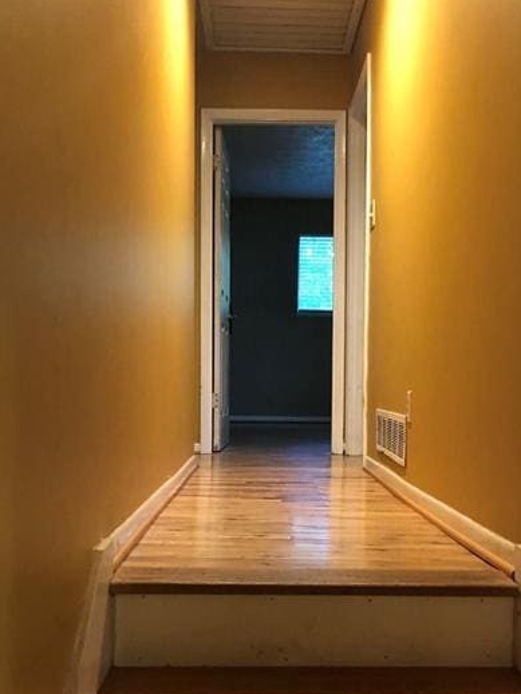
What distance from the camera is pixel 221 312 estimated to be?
459cm

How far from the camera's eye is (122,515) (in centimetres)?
176

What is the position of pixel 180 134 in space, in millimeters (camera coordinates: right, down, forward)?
(-339, -902, 3123)

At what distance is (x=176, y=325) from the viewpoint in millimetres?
2927

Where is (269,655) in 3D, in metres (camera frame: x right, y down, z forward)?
(0.02, 0.66, 1.45)

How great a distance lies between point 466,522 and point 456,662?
1.50 ft

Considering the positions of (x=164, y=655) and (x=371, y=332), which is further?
(x=371, y=332)

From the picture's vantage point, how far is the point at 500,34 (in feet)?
5.62

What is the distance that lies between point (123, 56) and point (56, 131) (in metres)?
0.71

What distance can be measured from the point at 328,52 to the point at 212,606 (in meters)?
3.86

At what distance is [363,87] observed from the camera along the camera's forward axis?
4011mm

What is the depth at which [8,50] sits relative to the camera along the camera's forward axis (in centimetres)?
100

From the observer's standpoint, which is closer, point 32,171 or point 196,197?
point 32,171

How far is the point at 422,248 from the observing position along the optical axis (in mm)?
2466

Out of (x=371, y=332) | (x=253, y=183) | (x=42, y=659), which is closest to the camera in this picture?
(x=42, y=659)

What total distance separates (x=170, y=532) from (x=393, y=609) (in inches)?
29.7

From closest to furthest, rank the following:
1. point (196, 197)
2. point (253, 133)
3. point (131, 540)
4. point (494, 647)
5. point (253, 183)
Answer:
point (494, 647)
point (131, 540)
point (196, 197)
point (253, 133)
point (253, 183)

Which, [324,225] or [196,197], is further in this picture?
[324,225]

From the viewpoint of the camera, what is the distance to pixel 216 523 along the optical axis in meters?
2.14

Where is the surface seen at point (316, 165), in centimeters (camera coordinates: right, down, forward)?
(55, -174, 693)

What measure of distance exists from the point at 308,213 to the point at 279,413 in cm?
237

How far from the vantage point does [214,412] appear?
14.6 ft

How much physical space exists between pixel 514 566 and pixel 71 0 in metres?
1.41
